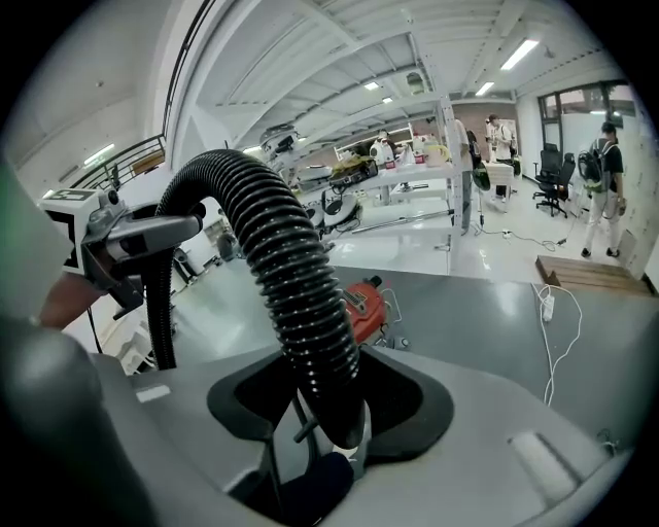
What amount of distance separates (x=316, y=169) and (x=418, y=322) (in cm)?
157.3

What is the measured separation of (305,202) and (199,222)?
1.322 meters

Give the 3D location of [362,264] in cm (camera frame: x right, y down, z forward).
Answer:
(35.5, -3.4, 165.9)

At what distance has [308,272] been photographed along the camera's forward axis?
7.4 centimetres

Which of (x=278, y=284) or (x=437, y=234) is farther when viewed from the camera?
(x=437, y=234)

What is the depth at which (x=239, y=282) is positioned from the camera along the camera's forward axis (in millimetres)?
2222

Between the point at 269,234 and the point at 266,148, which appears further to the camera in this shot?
the point at 266,148

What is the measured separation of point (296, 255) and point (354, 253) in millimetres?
1858

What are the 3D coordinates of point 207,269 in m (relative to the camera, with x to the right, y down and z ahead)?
(-3.443, 0.055, 3.736)

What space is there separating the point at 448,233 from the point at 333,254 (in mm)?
1395

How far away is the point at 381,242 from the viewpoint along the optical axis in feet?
6.247

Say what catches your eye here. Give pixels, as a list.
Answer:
- flat wooden board (587,273)
- white power strip (548,306)

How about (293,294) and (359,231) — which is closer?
(293,294)

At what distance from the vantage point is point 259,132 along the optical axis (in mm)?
1232

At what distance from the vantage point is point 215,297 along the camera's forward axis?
2131 mm

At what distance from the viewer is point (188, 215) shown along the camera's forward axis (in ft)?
0.398

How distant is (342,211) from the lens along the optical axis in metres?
1.315

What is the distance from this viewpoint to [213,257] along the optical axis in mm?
3981
